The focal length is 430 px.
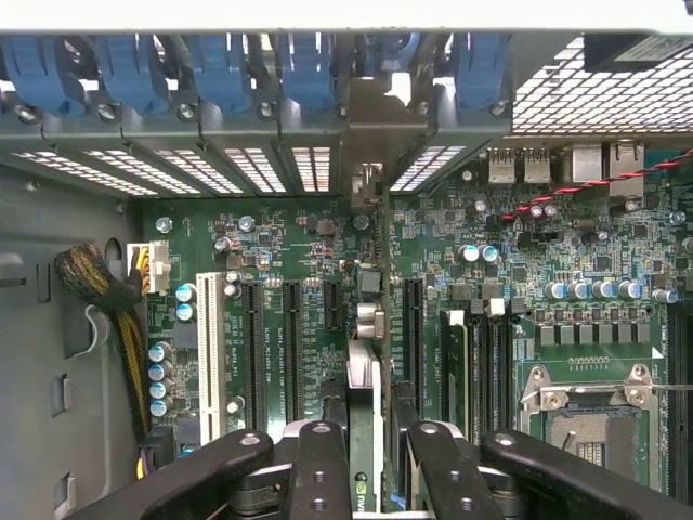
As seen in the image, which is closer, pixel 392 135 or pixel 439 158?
pixel 392 135

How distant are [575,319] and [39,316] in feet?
0.80

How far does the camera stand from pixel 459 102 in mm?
108

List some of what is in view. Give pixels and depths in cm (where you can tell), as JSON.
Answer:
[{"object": "green motherboard", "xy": [521, 271], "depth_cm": 22.4}, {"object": "empty CPU socket", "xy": [590, 407], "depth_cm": 22.4}, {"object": "gpu", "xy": [365, 326]}]

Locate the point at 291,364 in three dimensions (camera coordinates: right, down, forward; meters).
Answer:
(-0.027, 0.051, 0.219)

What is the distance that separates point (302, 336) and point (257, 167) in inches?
3.93

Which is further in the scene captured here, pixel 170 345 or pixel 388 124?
pixel 170 345

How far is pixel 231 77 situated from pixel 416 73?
47mm

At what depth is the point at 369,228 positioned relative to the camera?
222 mm

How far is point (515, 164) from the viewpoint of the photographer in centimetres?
21.1

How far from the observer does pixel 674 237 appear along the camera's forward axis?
22.8 cm

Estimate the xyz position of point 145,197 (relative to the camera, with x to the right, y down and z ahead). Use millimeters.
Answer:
(-99, -33, 210)

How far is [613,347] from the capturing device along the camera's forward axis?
0.23 m

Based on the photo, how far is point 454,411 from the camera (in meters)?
0.22

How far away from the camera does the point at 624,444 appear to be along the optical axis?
0.23 meters

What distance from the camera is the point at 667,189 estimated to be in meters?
0.23

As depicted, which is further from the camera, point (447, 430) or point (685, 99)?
point (685, 99)

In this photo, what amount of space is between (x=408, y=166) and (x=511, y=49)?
0.190ft
